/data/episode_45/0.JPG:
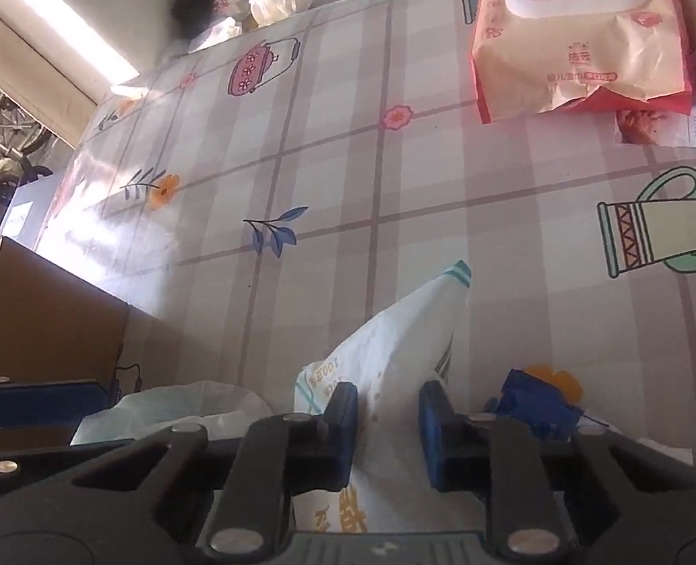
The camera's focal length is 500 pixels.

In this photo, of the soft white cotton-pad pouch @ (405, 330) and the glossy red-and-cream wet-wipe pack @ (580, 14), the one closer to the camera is the soft white cotton-pad pouch.
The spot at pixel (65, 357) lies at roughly 31.4 centimetres from the camera.
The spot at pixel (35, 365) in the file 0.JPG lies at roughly 29.1 centimetres from the camera.
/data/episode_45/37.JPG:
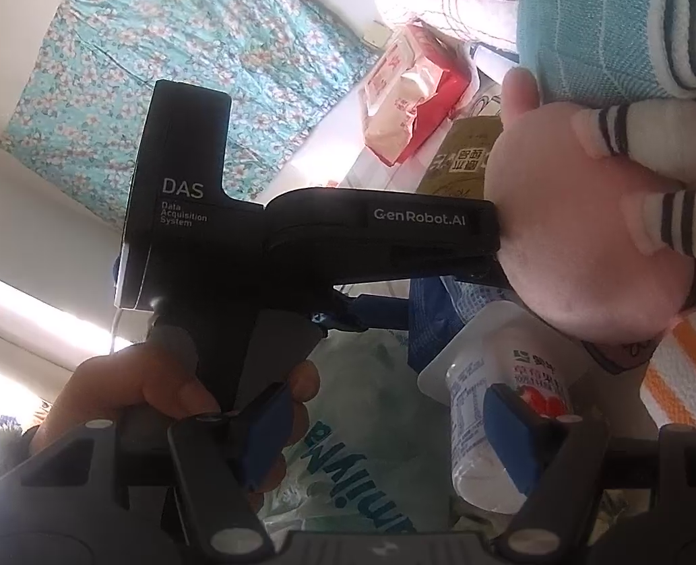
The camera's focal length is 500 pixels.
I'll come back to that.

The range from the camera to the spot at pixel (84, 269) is 181.7 centimetres.
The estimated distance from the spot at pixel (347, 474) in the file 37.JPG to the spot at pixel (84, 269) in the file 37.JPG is 191.2 centimetres.
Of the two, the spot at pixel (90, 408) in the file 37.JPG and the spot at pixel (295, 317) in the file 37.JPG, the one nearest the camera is the spot at pixel (90, 408) in the file 37.JPG.
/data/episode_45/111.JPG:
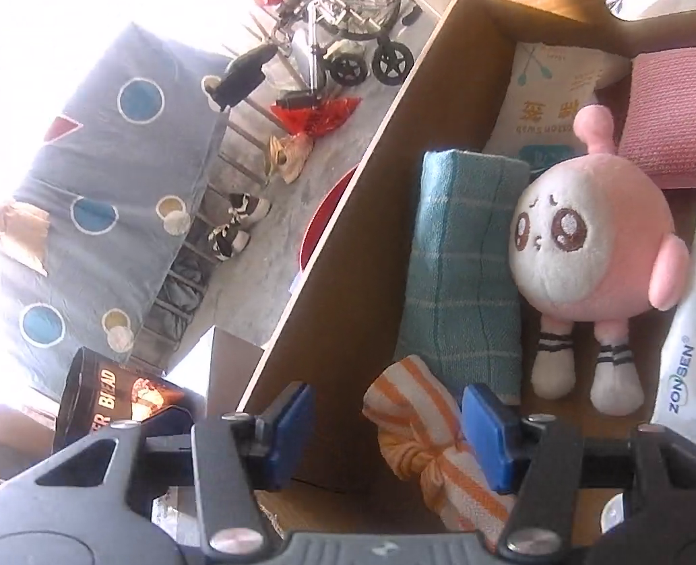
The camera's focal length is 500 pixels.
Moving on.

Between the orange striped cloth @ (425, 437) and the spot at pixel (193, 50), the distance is 232.1 centimetres.
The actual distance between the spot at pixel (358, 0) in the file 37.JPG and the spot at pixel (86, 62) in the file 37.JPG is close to 108.7 centimetres.
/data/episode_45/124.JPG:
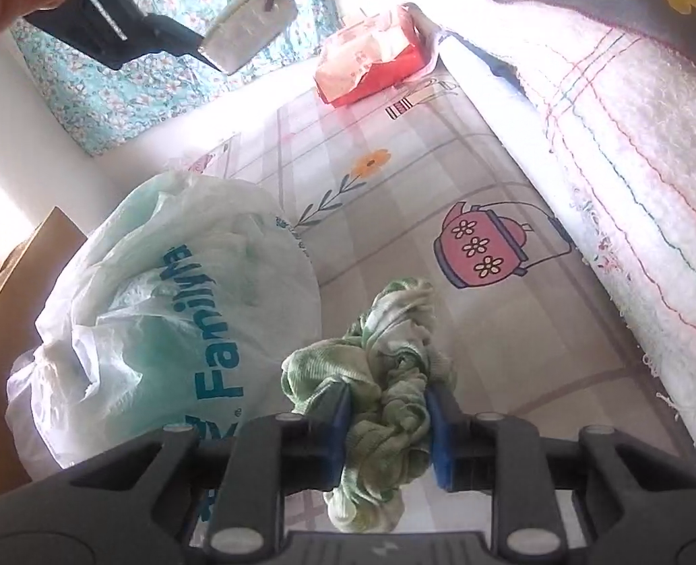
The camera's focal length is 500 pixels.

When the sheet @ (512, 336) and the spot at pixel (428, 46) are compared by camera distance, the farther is the spot at pixel (428, 46).
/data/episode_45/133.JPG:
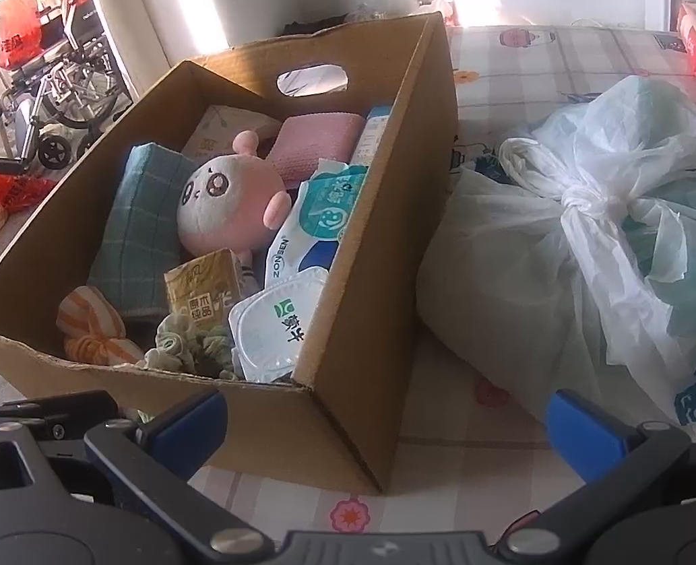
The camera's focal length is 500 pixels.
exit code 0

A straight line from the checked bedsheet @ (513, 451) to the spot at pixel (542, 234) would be 11.7 centimetres long.
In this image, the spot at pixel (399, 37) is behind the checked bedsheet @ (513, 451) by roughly 18.1 centimetres.
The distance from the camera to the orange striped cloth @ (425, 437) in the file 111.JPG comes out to 27.3 centimetres.
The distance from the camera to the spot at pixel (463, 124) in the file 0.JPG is 28.0 centimetres.
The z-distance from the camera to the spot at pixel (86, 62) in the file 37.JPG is 165.7 centimetres.
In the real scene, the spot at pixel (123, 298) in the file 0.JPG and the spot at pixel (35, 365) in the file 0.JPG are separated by 9.9 centimetres, point to point.
